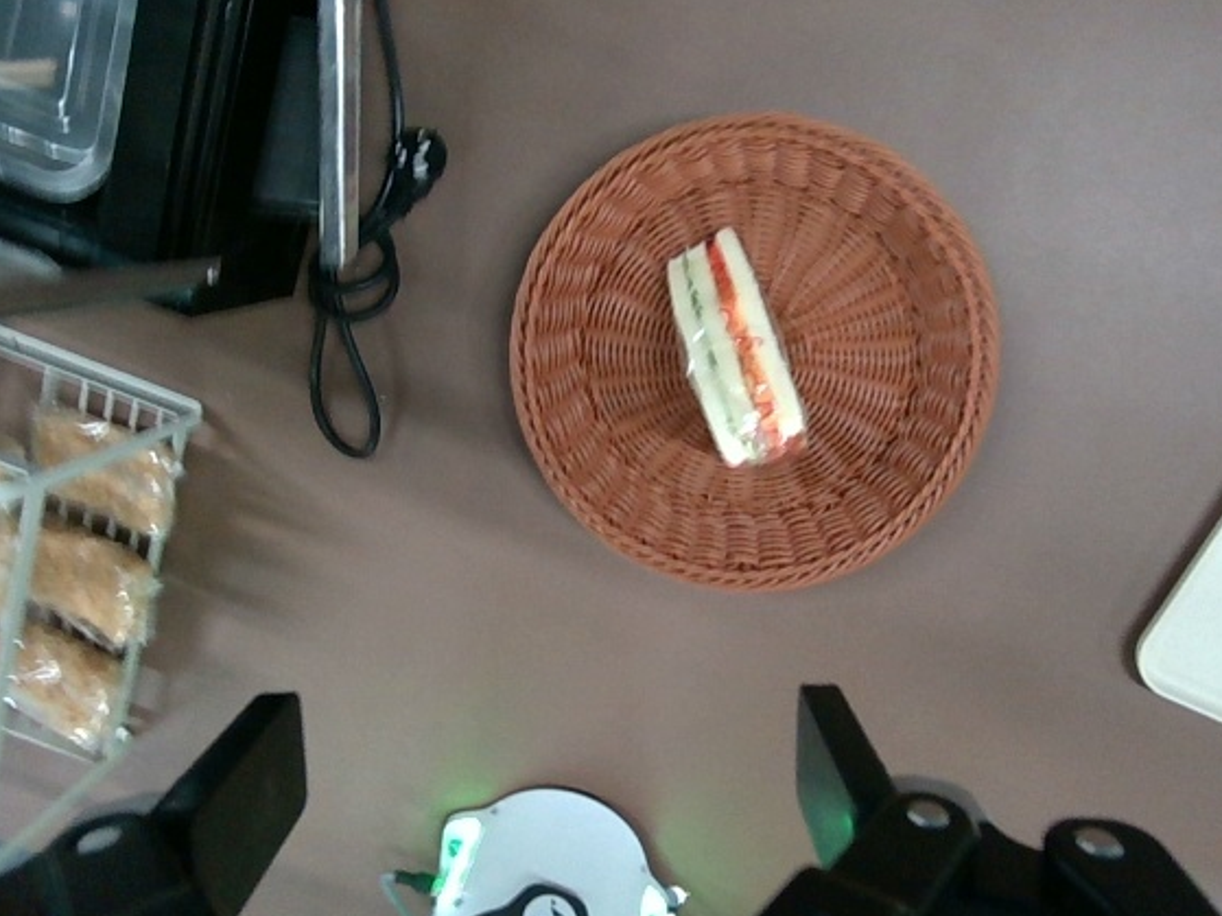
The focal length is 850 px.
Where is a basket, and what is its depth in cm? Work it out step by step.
Location: (897, 342)
Endpoints: (512, 351), (997, 351)
Span in the image = 997 - 512 = 485 px
True span ≈ 29.2 cm
Depth = focal length * true span / span in the image = 850 * 29.2 / 485 = 51.2 cm
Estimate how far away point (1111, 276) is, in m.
0.53
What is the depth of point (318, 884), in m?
0.72
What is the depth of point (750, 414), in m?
0.46
